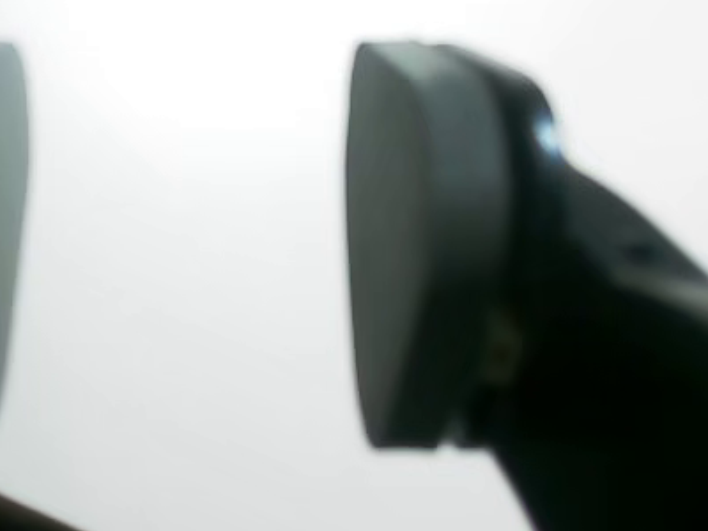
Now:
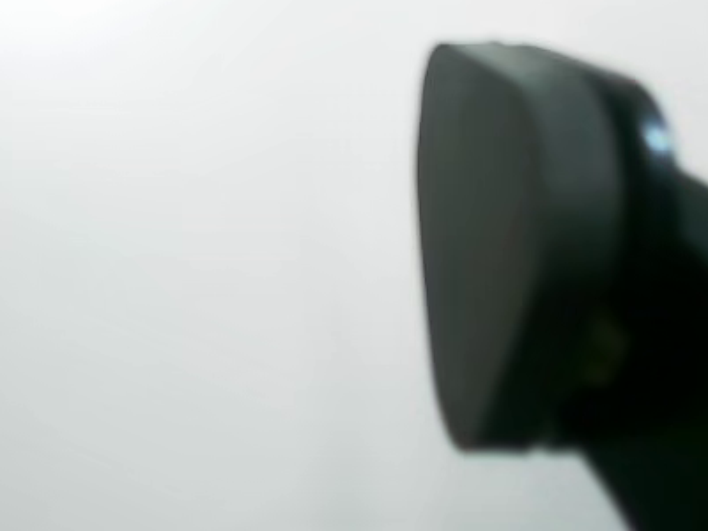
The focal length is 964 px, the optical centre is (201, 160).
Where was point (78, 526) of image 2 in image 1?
[325, 490]
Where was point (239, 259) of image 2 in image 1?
hidden
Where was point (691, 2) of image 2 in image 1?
out of view
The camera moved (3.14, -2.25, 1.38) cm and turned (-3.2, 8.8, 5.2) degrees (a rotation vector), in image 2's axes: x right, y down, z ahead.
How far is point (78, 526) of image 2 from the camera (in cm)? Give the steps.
Match in image 1: (325, 490)
Lens distortion: small
Without the rotation = (325, 490) rotated by (3.2, -8.8, -5.2) degrees = (202, 422)
Shift in x = 202 - 78 = 124 px
Pixels from centre = 202 - 201 = 1 px
Depth = (focal length × move right - pixels from centre × move ahead) / shift = (964 × 3.14 - 1 × 1.38) / 124 = (3026.96 - 1.38) / 124 = 3025.58 / 124 = 24.4 cm
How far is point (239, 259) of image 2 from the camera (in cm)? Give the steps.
Match in image 1: hidden, so can't triangulate
Estimated depth ≈ 26.7 cm
